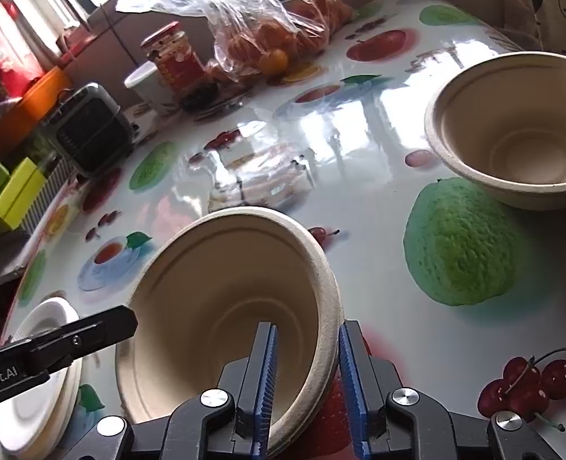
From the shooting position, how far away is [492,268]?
15.8 cm

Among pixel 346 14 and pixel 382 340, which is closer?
pixel 382 340

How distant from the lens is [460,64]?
0.27 meters

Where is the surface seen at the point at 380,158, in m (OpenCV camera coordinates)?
(0.074, -0.055, 0.249)

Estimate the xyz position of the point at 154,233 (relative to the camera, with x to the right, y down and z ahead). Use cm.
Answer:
(-12.8, 0.3, 32.2)

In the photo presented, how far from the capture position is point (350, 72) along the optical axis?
35.9 centimetres

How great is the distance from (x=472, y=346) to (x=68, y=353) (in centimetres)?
19.0

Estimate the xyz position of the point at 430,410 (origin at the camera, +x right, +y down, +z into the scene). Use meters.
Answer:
(0.034, 0.042, 0.067)

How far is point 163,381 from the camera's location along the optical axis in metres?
0.16

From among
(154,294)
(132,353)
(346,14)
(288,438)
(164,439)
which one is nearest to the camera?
(164,439)

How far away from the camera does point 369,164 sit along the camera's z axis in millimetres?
251

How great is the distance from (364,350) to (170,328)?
12.6 centimetres

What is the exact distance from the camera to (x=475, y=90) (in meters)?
0.19

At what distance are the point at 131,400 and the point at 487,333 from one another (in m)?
0.18

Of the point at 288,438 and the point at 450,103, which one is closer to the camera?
the point at 288,438

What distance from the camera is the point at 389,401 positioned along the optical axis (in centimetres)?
7.2

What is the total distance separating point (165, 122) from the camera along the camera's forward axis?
0.52m

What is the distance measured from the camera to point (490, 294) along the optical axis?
0.494 ft

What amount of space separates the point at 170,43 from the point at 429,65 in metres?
0.34

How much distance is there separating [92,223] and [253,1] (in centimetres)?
38.4

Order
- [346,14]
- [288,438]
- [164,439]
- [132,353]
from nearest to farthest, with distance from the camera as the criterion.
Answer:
[164,439], [288,438], [132,353], [346,14]

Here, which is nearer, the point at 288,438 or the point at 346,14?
the point at 288,438

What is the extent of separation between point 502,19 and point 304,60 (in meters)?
0.49
